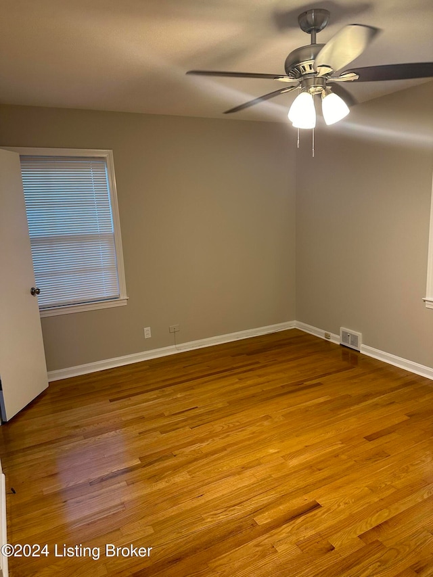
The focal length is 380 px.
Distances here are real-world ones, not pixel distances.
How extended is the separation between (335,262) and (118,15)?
3.13 meters

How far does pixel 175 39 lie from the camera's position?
211cm

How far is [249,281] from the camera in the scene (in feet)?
15.0

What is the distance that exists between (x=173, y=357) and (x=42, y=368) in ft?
4.26

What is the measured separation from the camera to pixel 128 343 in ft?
13.2

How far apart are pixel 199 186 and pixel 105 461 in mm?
2802

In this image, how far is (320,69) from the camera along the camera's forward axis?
70.9 inches

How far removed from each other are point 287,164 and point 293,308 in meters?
1.78

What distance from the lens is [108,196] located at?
12.1 ft

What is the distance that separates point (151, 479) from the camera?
2.26 m

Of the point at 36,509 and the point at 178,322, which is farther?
the point at 178,322

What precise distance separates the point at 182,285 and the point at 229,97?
1.91 m

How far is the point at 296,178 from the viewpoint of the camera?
461cm

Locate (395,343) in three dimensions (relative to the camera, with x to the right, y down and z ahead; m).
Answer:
(1.70, 0.53, 3.64)

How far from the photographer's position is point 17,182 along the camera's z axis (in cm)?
312

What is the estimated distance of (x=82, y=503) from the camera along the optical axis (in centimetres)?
209

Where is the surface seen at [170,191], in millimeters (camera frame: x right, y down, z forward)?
(-478, -1005, 3953)

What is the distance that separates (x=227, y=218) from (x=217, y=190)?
331 millimetres

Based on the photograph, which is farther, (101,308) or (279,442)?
(101,308)

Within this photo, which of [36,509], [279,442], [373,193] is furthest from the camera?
[373,193]

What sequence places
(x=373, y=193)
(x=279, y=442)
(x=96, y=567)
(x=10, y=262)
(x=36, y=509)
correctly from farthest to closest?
1. (x=373, y=193)
2. (x=10, y=262)
3. (x=279, y=442)
4. (x=36, y=509)
5. (x=96, y=567)

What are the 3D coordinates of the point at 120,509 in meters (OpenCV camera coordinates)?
(-0.51, 1.17, 2.04)

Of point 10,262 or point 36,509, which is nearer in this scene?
point 36,509
